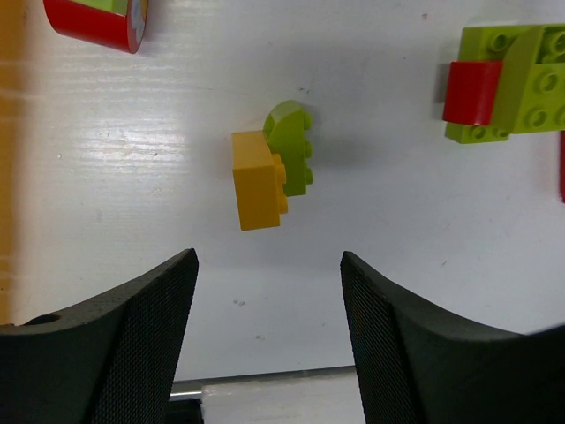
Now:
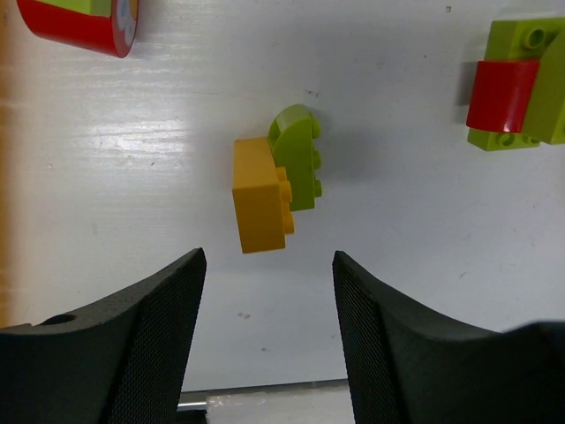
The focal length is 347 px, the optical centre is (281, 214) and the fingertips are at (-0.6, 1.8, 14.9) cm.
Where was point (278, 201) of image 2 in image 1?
[273, 182]
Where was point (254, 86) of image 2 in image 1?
[250, 83]
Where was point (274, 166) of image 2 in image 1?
[270, 152]
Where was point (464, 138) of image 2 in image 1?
[442, 133]
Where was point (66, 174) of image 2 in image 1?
[74, 164]
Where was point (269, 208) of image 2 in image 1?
[265, 187]
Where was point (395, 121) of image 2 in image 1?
[379, 117]
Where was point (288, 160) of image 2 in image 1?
[282, 148]
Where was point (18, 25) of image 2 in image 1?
[37, 23]
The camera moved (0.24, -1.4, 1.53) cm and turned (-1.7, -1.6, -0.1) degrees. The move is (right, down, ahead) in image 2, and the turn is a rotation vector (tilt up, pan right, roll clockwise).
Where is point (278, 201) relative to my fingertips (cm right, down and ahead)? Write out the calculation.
In image 1: (273, 182)
Lens distortion: small
With the camera's turn undone = (273, 182) rotated by (1.7, 1.6, 0.1) degrees = (283, 172)
Parallax in y = 172 − 201 = -29 px
Pixels from centre = 172 − 214 = -42 px
Depth = (focal length × move down − pixels from centre × move ahead) / parallax = (347 × (-1.4) − (-42) × 1.53) / (-29) = (-485.8 − (-64.26)) / (-29) = -421.54 / (-29) = 14.5 cm
Right of the camera = (x − centre x) × depth / focal length = (278 − 281) × 14.5 / 347 = -0.1 cm
Down from the camera = (y − centre y) × depth / focal length = (201 − 214) × 14.5 / 347 = -0.5 cm
Offset = (right, down, depth) − fingertips = (-0.1, -0.5, 14.5) − (-0.6, 1.8, 14.9) = (0.5, -2.3, -0.4) cm
Between the fingers? no
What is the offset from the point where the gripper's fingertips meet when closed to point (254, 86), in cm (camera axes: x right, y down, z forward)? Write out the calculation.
In image 1: (250, 83)
Lens distortion: small
With the camera's turn undone = (250, 83) rotated by (1.7, 1.6, 0.1) degrees = (260, 71)
Parallax in y = 71 − 86 = -15 px
Pixels from centre = 71 − 214 = -143 px
Depth = (focal length × move down − pixels from centre × move ahead) / parallax = (347 × (-1.4) − (-143) × 1.53) / (-15) = (-485.8 − (-218.79)) / (-15) = -267.01 / (-15) = 17.8 cm
Right of the camera = (x − centre x) × depth / focal length = (254 − 281) × 17.8 / 347 = -1.4 cm
Down from the camera = (y − centre y) × depth / focal length = (86 − 214) × 17.8 / 347 = -6.6 cm
Offset = (right, down, depth) − fingertips = (-1.4, -6.6, 17.8) − (-0.6, 1.8, 14.9) = (-0.8, -8.4, 2.9) cm
Between the fingers? no
